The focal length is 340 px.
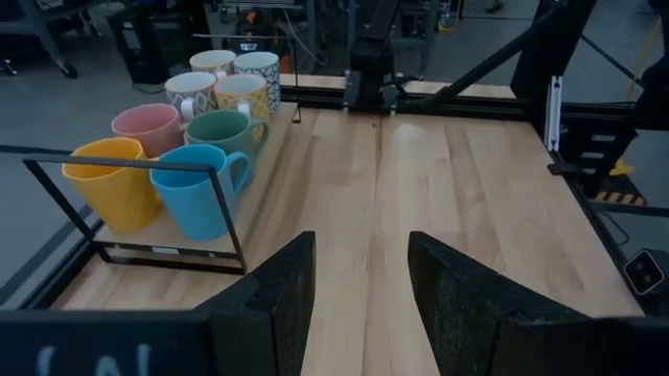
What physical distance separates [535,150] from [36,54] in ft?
16.495

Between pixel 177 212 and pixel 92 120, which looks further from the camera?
pixel 92 120

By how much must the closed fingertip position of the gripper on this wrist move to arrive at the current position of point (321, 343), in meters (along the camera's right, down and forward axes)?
(-0.028, 0.154, 0.277)

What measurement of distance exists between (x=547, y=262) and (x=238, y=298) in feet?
1.710

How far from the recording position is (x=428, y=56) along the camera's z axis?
3.288 meters

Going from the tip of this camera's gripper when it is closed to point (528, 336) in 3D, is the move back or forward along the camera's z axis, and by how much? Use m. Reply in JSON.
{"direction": "back", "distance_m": 0.057}

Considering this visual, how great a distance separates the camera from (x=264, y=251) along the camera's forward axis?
1.592ft

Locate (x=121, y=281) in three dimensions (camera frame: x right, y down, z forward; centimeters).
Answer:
(-28.6, 11.9, 44.5)

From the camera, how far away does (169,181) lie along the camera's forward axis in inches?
16.37

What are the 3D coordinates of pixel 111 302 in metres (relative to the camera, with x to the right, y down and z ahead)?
(-0.284, 0.139, 0.421)

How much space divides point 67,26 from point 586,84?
525.1 cm

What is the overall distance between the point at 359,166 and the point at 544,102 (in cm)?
43.9

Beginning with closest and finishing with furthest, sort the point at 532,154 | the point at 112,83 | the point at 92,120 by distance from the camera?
the point at 532,154 → the point at 92,120 → the point at 112,83

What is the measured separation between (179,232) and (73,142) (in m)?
2.679

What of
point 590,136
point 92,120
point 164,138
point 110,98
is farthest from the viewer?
point 110,98

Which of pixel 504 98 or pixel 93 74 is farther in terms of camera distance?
pixel 93 74

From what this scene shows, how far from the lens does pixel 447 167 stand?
63.1 centimetres

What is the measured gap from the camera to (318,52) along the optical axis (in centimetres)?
353.0

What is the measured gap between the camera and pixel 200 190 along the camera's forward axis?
14.72 inches

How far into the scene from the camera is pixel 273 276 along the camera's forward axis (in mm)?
74

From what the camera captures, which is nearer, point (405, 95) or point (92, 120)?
point (405, 95)

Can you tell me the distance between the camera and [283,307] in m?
0.064

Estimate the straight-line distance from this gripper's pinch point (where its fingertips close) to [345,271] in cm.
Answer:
36.1

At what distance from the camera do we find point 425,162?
0.645 meters

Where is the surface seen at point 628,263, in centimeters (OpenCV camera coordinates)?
(38.8, 9.6, 44.5)

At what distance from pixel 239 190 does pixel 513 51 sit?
0.591 m

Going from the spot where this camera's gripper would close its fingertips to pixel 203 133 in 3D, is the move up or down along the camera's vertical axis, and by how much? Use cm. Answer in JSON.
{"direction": "up", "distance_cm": 10.5}
